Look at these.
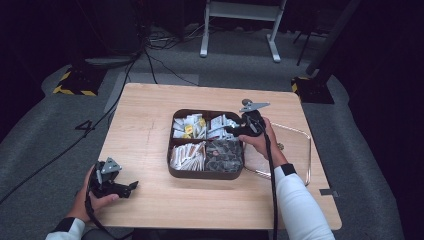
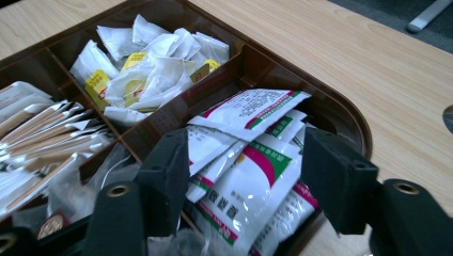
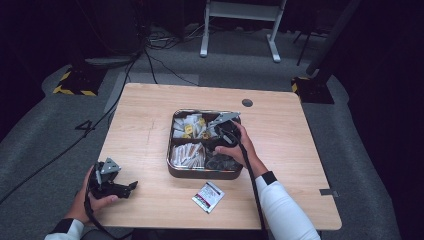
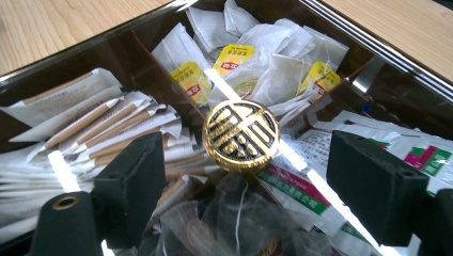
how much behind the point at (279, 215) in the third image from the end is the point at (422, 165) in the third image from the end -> Around 2.2in deeper.
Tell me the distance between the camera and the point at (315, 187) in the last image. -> I'd say 5.0in.
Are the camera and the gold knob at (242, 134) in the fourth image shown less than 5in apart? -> yes
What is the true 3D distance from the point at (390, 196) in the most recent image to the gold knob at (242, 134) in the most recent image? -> Just about 2.1in.
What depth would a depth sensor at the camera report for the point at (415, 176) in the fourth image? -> About 2.4in from the camera.
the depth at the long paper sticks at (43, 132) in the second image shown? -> 6.9in from the camera.
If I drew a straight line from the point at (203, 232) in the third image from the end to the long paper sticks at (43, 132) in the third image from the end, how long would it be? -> I'd say 5.7in.
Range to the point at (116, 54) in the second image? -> 8.5in, roughly.
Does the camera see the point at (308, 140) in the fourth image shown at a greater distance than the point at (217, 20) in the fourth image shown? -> no
